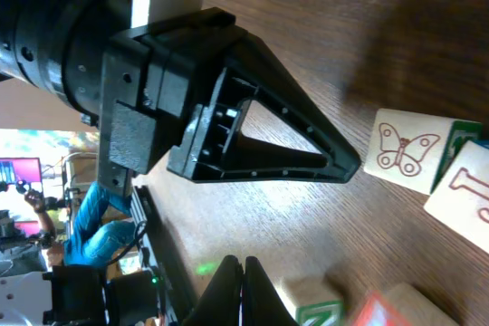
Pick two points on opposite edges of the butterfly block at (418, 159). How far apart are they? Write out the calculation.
Physical size ≈ 3.0 cm
Edges: (411, 189), (430, 115)
Size in pixels = √((430 − 411)² + (189 − 115)²) = 76 px
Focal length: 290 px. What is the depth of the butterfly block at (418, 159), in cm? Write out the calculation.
Distance from the camera = focal length × physical size / size in pixels = 290 × 3.0 / 76 = 11.4 cm
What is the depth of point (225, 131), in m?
0.135
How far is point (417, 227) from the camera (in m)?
0.146
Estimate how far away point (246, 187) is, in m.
0.270
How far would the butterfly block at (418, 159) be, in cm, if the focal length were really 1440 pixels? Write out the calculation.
Distance from the camera = focal length × physical size / size in pixels = 1440 × 3.0 / 76 = 56.8 cm
